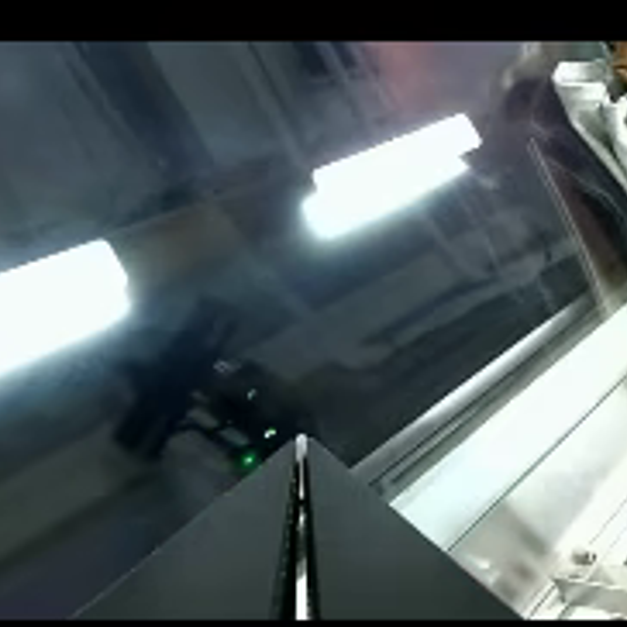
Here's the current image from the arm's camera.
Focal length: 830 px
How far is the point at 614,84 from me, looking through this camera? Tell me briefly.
In camera coordinates, the point at 614,84 has a depth of 685 millimeters.
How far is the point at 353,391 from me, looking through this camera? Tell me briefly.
In camera coordinates, the point at 353,391 has a depth of 453 millimeters.
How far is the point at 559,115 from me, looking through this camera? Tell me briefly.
In camera coordinates, the point at 559,115 has a depth of 666 millimeters.
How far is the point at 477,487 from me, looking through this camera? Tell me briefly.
In camera coordinates, the point at 477,487 has a depth of 466 millimeters.
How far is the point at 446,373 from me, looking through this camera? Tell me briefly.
In camera coordinates, the point at 446,373 has a depth of 501 millimeters.
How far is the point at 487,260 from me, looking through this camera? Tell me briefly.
In camera coordinates, the point at 487,260 has a depth of 560 millimeters.
